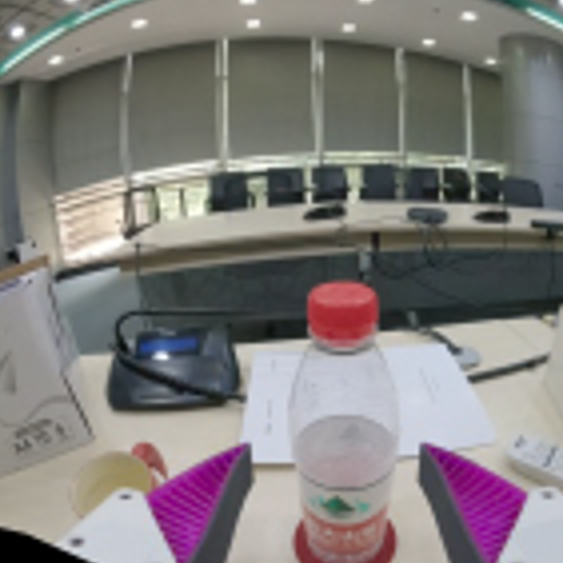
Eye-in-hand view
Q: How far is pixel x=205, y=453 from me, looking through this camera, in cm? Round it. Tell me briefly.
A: The z-distance from the camera to pixel x=205, y=453 is 36 centimeters.
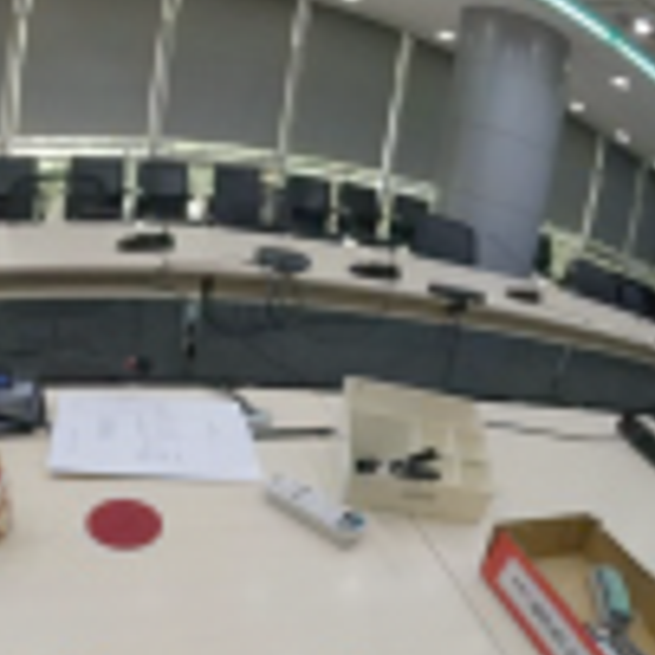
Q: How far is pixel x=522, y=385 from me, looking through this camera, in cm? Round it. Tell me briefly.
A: The z-distance from the camera to pixel x=522, y=385 is 313 centimeters.
